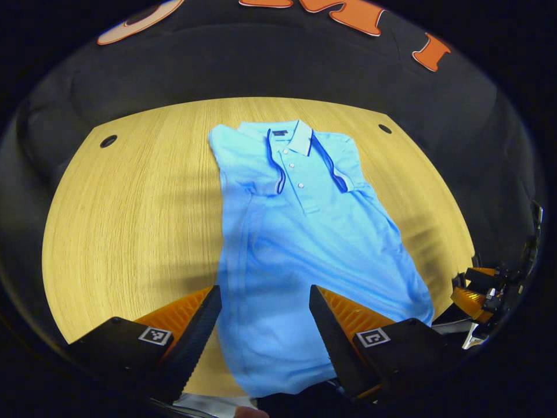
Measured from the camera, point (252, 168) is 11.7 in away.
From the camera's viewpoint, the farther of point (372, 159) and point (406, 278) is point (372, 159).
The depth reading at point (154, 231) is 9.0 in.
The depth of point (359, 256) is 10.0 in.
